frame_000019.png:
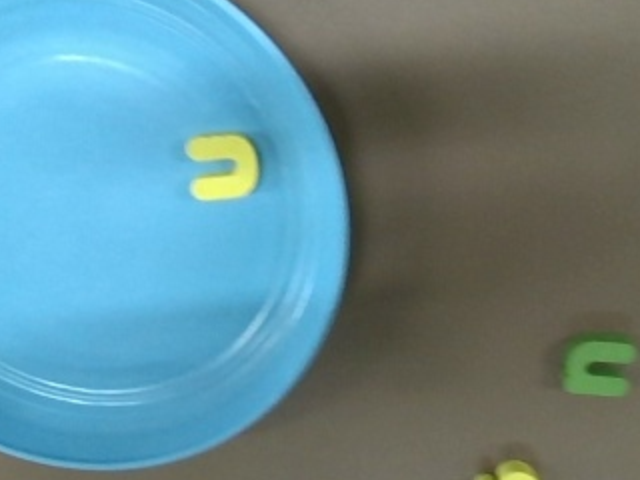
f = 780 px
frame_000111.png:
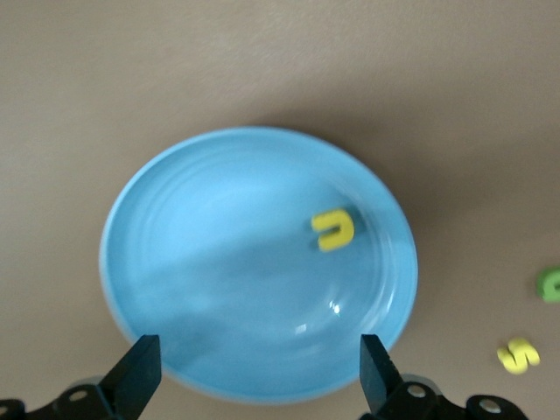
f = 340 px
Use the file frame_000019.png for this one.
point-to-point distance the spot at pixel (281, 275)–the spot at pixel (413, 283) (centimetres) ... 5.1
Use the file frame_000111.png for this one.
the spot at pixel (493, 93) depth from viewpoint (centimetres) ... 19.0
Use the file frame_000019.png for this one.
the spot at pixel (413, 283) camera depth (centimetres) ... 29.8
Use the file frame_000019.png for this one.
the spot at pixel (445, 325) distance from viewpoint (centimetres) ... 30.4
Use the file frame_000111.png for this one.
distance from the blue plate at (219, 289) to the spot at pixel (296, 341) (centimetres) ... 6.9
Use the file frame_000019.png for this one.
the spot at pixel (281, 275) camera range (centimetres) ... 28.6
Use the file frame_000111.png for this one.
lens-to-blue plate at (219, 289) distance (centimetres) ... 23.8
